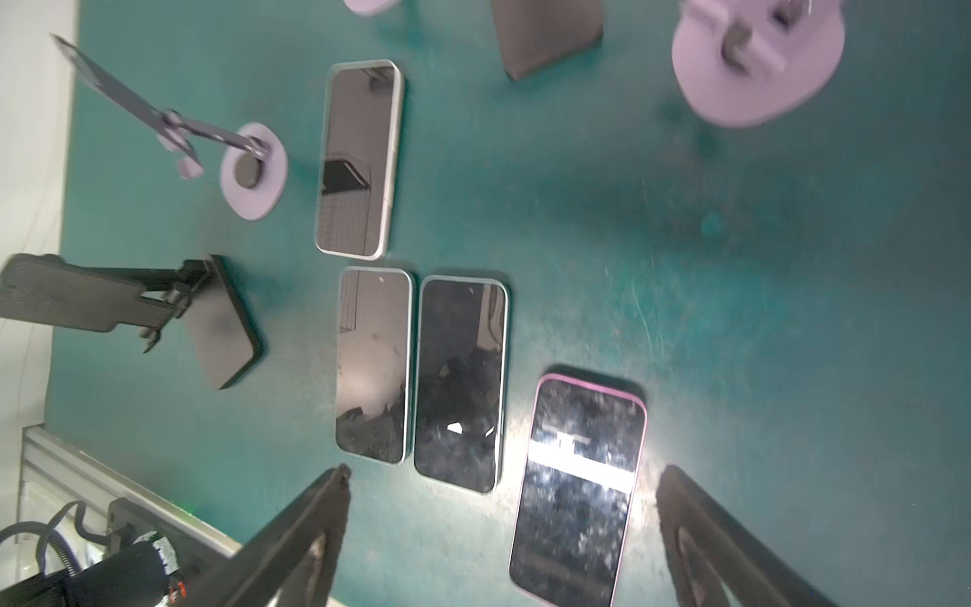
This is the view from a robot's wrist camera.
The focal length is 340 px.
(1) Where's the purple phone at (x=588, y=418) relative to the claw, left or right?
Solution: My answer: right.
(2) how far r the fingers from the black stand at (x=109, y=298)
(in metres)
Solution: 0.362 metres in a straight line.
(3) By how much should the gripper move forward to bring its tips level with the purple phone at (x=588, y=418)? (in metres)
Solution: Roughly 0.104 metres ahead of the tips.
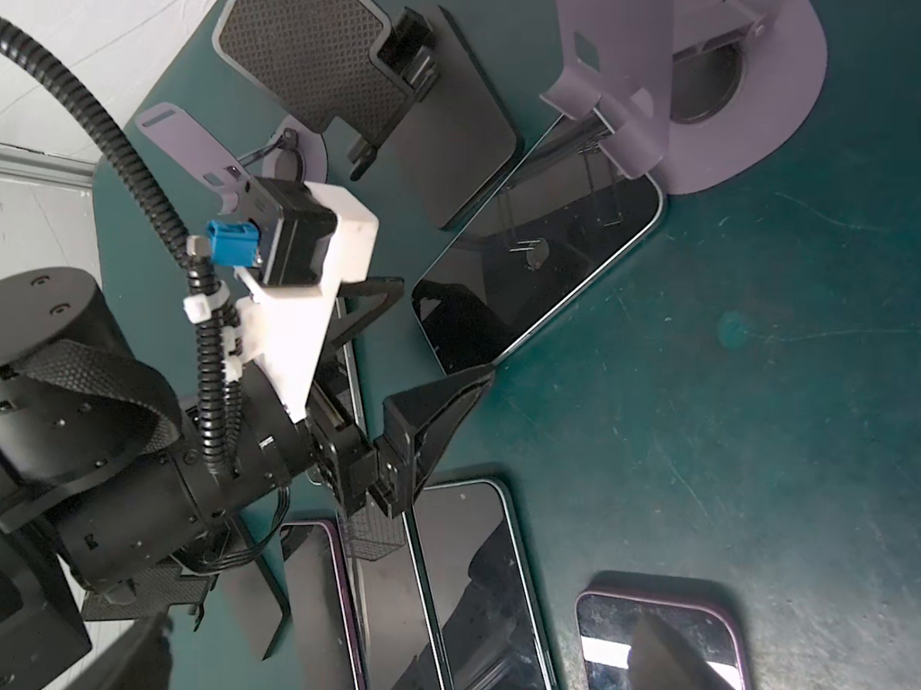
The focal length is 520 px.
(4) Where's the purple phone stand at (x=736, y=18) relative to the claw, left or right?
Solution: My answer: right.
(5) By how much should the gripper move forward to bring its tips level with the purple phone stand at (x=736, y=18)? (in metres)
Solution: Roughly 0.177 metres ahead of the tips.
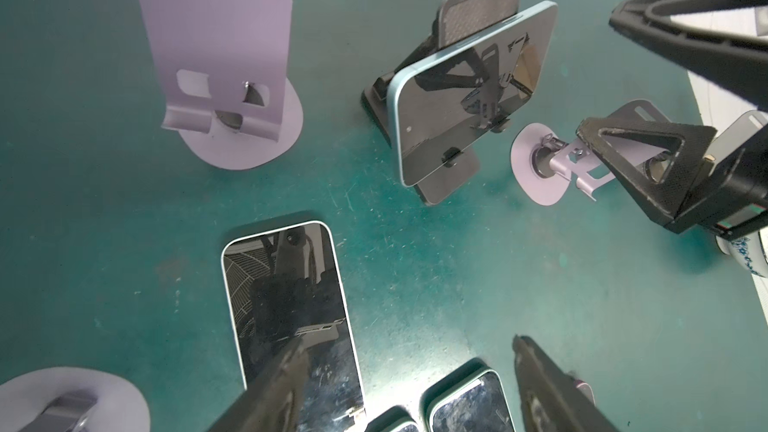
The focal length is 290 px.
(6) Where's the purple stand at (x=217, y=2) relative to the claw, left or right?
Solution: My answer: left.
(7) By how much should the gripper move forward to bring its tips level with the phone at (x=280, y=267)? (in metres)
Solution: Roughly 0.100 metres ahead of the tips.
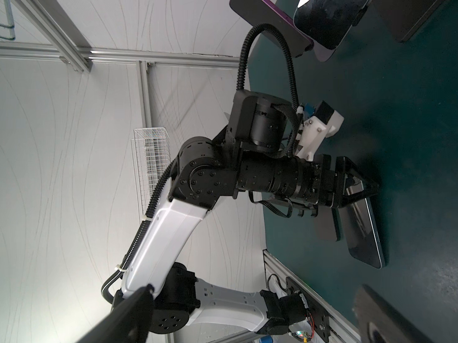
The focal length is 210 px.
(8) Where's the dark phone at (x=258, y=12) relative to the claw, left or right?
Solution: My answer: right.
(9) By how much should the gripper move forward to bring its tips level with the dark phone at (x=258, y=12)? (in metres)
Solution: Roughly 0.352 metres ahead of the tips.
